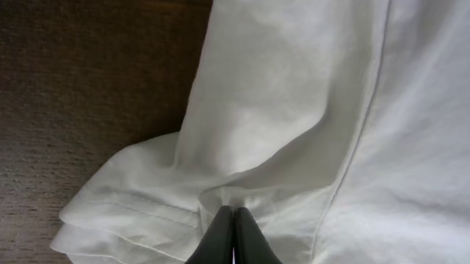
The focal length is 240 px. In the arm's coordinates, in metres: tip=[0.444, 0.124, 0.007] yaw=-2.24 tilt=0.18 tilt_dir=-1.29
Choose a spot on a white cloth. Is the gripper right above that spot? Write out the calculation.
White cloth: pixel (322, 140)
Going straight down, the gripper lands at: (230, 203)
Gap right in the image ≈ 0.040 m
Gap up in the image ≈ 0.027 m
Image right, in the arm's axes = (cos(yaw), sin(yaw)) = (cos(-2.24), sin(-2.24)) = (-0.620, -0.784)
Image up, in the arm's axes = (-sin(yaw), cos(yaw)) = (0.784, -0.620)
Move = gap right × image right + gap up × image up = 0.040 × (-0.620, -0.784) + 0.027 × (0.784, -0.620) = (-0.004, -0.048) m
Target = tip + move = (0.444, 0.124) + (-0.004, -0.048) = (0.440, 0.076) m
Distance to move = √((-0.004)² + (-0.048)²) = 0.048 m
Lined up (within 0.02 m)? 0.048 ≥ 0.02, so no
